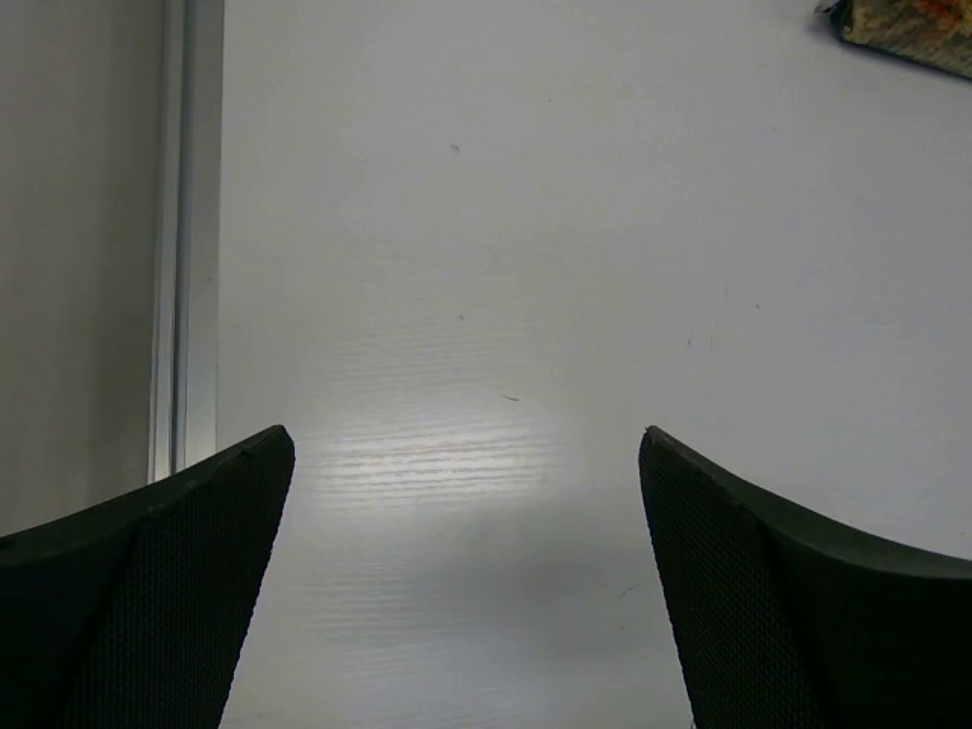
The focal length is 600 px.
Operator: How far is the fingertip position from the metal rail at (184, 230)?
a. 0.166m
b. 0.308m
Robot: b.
